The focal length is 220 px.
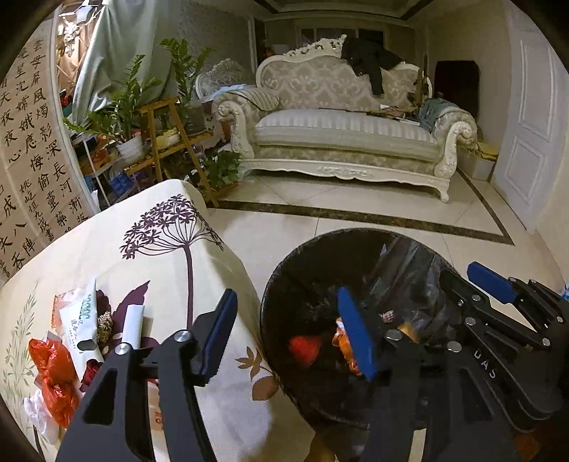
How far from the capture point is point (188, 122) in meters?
1.018

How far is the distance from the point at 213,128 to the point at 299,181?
4.680 ft

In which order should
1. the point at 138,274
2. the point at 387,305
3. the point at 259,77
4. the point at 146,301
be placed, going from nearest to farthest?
the point at 146,301 < the point at 138,274 < the point at 387,305 < the point at 259,77

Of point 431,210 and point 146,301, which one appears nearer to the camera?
point 146,301

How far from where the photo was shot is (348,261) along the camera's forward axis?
0.335 metres

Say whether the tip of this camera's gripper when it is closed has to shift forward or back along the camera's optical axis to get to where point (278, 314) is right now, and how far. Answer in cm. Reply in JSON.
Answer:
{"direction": "forward", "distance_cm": 11.9}

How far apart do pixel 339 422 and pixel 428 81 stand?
2281mm

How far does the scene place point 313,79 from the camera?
1525 mm

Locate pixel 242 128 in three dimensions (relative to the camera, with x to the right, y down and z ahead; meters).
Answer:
(-0.308, -0.768, 1.358)

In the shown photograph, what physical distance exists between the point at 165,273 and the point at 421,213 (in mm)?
1460

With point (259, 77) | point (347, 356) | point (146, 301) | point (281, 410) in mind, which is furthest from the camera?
point (259, 77)

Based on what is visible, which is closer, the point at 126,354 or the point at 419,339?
the point at 126,354

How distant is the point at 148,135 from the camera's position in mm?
933

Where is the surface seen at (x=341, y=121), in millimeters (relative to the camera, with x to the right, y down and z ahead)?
(347, -751, 1219)

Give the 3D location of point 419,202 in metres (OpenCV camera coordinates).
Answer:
(0.932, -0.262, 1.327)

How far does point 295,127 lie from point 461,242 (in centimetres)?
126.5

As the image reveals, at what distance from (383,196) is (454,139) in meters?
0.691

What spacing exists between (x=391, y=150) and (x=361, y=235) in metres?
1.172

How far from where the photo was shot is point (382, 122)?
117.1 cm

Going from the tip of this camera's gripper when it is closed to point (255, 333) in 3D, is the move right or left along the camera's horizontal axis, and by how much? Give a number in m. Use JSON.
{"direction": "left", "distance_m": 0.026}

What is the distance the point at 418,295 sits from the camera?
26.9 cm

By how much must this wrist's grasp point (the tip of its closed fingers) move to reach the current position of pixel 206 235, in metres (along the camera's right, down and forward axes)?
(-0.091, -0.039, 0.105)

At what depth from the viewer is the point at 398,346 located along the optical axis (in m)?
0.065

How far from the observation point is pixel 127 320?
0.433 feet

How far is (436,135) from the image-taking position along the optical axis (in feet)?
3.580

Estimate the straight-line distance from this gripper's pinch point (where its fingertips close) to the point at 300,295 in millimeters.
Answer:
182
